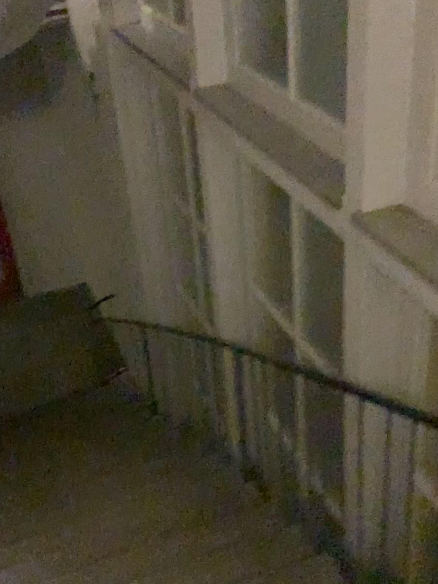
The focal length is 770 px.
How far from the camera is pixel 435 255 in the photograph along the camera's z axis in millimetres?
2376

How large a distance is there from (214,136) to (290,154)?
973 millimetres

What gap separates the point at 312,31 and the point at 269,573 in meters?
2.15

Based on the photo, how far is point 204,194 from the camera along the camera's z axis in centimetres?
439

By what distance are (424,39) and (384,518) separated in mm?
1986

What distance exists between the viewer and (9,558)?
386 cm

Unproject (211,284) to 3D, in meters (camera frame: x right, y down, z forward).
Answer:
(-0.04, -0.05, 4.63)

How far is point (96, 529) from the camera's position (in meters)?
4.01

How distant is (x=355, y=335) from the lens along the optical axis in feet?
9.81

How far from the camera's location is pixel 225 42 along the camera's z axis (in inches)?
151

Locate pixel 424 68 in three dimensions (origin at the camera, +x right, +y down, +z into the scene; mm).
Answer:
(632, -689, 2325)

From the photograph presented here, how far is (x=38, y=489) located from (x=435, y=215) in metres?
3.38

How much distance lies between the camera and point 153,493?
437 cm

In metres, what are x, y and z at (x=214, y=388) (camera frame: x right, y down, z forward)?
(-0.02, 0.60, 4.78)

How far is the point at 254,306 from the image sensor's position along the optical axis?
4415 mm

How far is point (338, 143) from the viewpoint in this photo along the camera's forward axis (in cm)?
304

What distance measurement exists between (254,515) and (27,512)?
4.97 feet
